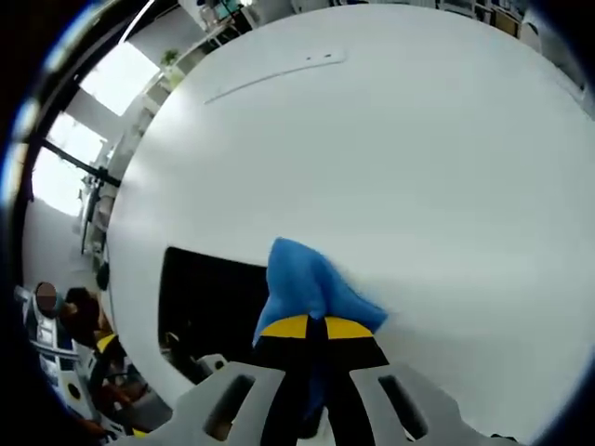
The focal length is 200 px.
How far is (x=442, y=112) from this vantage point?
14.1 centimetres

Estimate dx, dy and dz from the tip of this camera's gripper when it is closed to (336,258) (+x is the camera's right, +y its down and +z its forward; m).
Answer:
(0.009, -0.032, 0.015)

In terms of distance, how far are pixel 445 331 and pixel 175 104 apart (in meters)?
0.777

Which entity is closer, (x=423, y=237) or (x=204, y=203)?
(x=423, y=237)

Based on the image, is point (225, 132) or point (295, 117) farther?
point (225, 132)

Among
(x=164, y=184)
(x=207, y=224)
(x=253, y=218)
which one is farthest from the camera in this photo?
(x=164, y=184)

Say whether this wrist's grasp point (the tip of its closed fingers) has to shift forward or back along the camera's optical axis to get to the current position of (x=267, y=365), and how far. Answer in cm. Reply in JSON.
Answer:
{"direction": "back", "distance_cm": 6.8}

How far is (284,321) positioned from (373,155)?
14.4 cm

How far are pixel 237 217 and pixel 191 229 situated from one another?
0.076 m

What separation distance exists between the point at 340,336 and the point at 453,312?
0.090 m

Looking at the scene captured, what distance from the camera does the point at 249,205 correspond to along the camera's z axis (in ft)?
0.599

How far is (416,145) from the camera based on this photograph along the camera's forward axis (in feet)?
0.471

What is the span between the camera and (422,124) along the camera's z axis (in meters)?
0.146

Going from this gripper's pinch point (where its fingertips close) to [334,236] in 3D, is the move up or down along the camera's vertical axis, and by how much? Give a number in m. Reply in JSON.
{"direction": "up", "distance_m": 0.049}

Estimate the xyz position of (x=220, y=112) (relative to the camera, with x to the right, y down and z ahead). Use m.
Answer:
(-0.148, -0.194, 0.267)

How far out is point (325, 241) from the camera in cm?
14.8

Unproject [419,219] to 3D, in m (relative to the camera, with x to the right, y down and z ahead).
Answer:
(0.082, -0.006, 0.129)

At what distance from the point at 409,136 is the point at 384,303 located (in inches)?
5.68

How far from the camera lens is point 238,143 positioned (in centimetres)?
21.9

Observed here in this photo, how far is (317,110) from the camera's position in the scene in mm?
191

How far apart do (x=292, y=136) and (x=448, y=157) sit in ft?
0.509

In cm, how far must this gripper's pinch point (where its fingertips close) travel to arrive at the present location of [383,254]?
5.6

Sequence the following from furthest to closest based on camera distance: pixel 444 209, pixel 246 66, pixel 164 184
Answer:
pixel 246 66, pixel 164 184, pixel 444 209

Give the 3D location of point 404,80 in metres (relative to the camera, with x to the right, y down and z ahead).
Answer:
(0.118, -0.180, 0.167)

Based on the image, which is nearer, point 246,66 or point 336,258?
point 336,258

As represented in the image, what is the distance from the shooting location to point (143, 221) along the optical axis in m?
0.270

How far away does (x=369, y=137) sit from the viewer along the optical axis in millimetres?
160
